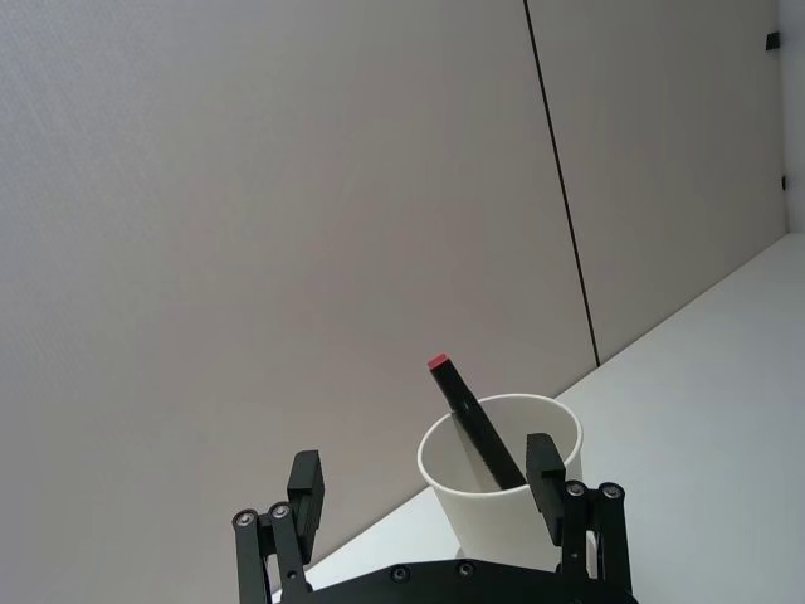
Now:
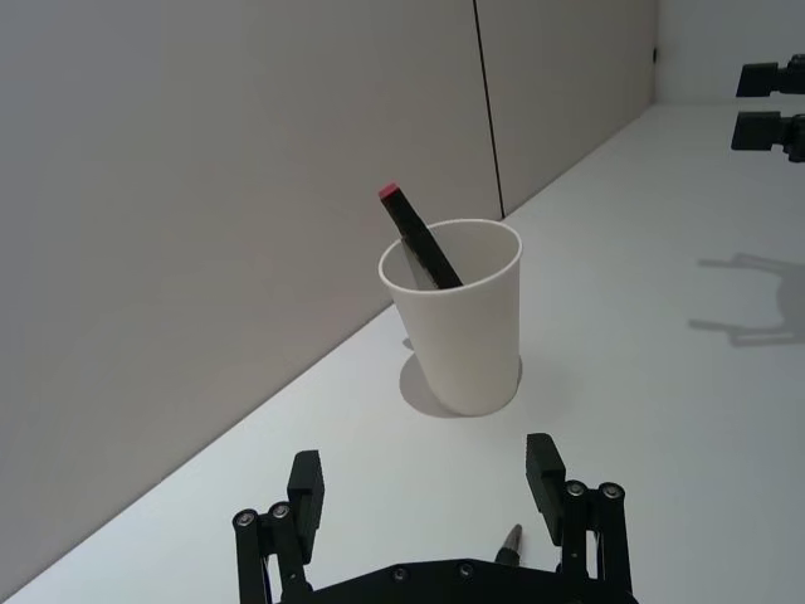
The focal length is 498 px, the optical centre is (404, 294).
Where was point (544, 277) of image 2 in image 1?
[638, 447]
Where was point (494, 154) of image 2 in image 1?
[585, 298]
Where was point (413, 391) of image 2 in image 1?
hidden
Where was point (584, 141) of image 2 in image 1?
[697, 278]
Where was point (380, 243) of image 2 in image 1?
hidden
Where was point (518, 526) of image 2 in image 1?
out of view
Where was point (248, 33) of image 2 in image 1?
[316, 205]
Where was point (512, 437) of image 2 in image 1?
out of view
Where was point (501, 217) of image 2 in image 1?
[594, 366]
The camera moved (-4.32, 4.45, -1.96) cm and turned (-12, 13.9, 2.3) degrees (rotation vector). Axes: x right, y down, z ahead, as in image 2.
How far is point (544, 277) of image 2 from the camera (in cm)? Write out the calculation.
In image 1: (638, 447)
Lens distortion: small
With the camera's turn undone = (638, 447) rotated by (12, -13.9, -2.3) degrees = (500, 325)
Shift in y = 325 - 277 = 48 px
Pixels from centre = 325 - 294 = 31 px
Depth = (focal length * move down - pixels from centre * move ahead) / shift = (498 * 4.45 - 31 * (-1.96)) / 48 = (2216.1 - (-60.76)) / 48 = 2276.86 / 48 = 47.4 cm
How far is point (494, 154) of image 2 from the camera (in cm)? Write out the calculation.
In image 1: (585, 298)
Lens distortion: small
With the camera's turn undone = (585, 298) rotated by (12, -13.9, -2.3) degrees = (457, 190)
Shift in x = 457 - 494 = -37 px
Pixels from centre = 457 - 404 = 53 px
Depth = (focal length * move right - pixels from centre * move ahead) / shift = (498 * (-4.32) - 53 * (-1.96)) / (-37) = (-2151.36 - (-103.88)) / (-37) = -2047.48 / (-37) = 55.3 cm
